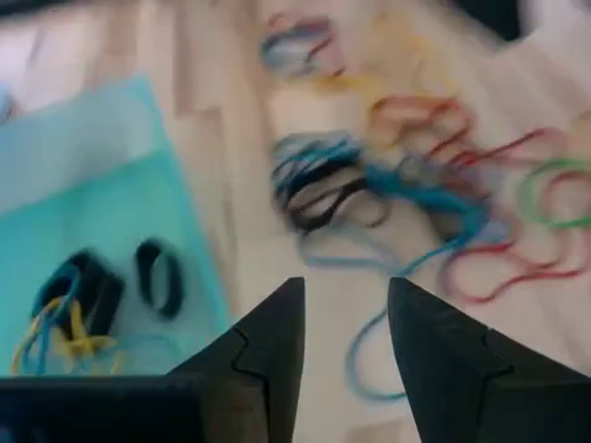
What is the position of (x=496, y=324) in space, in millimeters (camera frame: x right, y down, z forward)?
(115, 59, 222)

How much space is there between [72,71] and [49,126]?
109 mm

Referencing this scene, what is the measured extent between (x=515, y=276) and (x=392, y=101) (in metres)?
0.176

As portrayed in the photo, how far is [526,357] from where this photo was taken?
0.062 m

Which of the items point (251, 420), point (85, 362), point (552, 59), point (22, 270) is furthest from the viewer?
point (552, 59)

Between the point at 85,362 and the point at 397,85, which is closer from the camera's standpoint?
the point at 85,362

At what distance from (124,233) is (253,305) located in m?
0.122

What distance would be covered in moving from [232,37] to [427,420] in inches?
17.04

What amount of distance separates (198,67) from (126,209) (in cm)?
17.8

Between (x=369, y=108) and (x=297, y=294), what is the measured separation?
273mm

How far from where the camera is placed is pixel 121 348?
0.832 ft

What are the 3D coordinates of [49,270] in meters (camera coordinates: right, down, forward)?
(-0.180, 0.036, 0.297)

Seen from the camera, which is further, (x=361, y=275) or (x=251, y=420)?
(x=361, y=275)

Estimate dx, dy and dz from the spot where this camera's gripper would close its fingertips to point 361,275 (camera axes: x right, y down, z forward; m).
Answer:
(0.028, 0.014, 0.144)

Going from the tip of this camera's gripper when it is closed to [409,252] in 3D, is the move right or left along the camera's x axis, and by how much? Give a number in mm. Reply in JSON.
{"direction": "right", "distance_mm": 60}

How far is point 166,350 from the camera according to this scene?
0.248 meters

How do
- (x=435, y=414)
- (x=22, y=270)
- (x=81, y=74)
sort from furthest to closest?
(x=81, y=74), (x=22, y=270), (x=435, y=414)

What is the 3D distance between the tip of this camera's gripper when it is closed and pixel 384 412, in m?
0.132

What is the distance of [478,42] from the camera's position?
1.183ft

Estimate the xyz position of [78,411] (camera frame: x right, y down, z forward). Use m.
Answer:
(-0.019, 0.017, 0.036)

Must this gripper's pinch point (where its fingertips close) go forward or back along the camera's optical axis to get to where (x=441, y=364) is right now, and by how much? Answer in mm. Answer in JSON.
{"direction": "back", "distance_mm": 37}

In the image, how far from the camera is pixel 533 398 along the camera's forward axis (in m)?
0.047

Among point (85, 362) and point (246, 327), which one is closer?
point (246, 327)

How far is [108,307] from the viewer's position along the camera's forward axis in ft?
0.859

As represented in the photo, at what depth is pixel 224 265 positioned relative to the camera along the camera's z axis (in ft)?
0.902

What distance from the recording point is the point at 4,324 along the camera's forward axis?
0.912ft

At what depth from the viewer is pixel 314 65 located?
1.244ft
